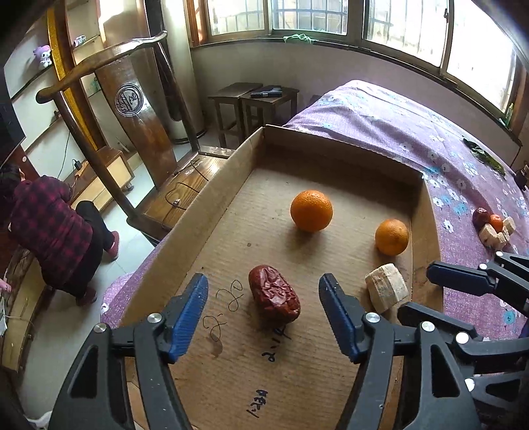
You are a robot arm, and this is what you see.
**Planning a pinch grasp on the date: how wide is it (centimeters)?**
2.5cm

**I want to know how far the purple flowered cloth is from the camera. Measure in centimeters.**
31.1cm

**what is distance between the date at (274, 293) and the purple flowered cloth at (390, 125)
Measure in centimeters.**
38.8cm

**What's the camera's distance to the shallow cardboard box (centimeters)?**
18.0cm

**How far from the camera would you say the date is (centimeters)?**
12.3cm

